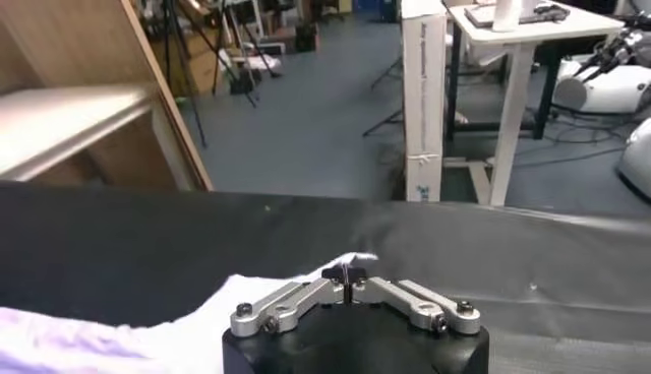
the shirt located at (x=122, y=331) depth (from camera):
0.280 m
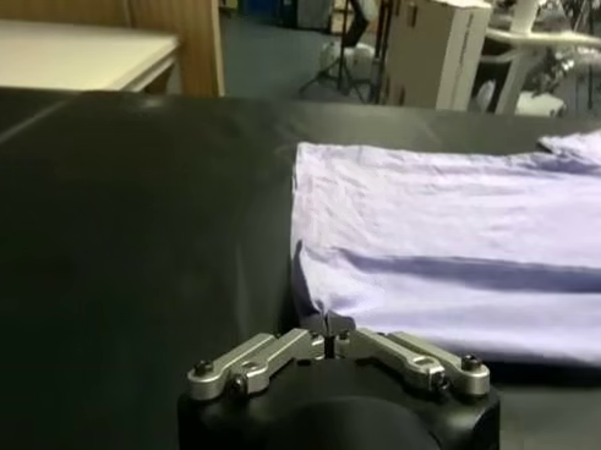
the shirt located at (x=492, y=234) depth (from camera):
0.340 m
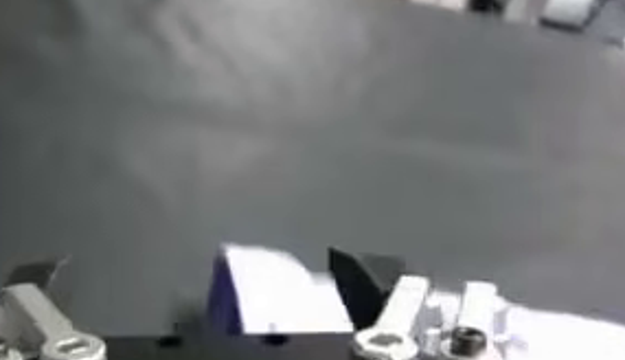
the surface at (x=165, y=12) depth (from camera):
0.424 m
